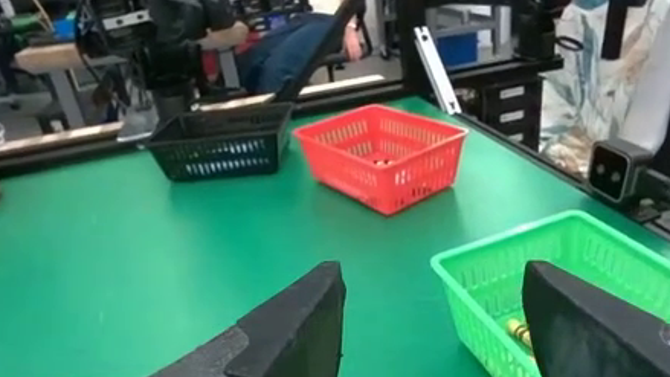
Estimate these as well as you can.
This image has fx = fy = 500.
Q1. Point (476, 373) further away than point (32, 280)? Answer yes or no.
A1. No

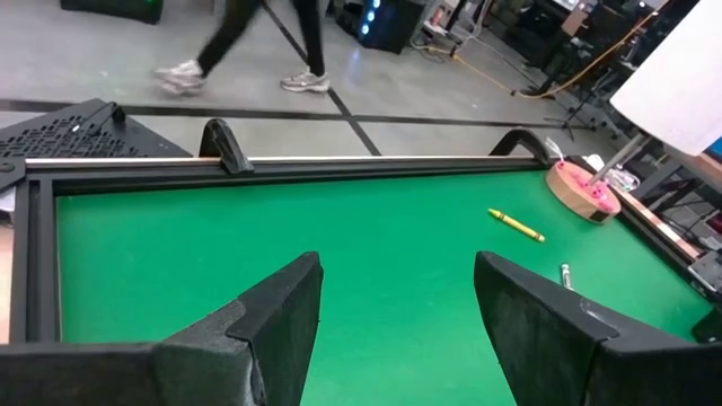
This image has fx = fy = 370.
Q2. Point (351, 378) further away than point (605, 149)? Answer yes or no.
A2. No

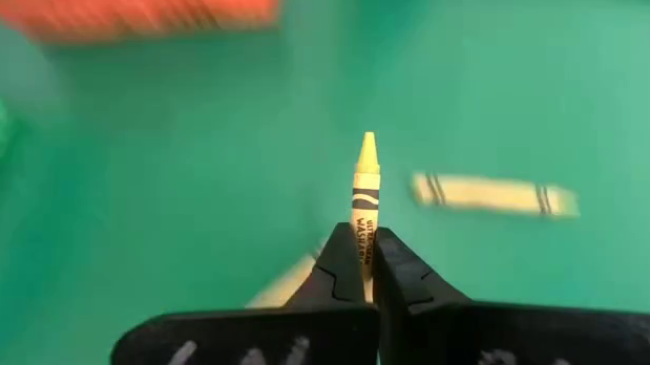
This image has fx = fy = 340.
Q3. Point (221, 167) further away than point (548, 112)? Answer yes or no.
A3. No

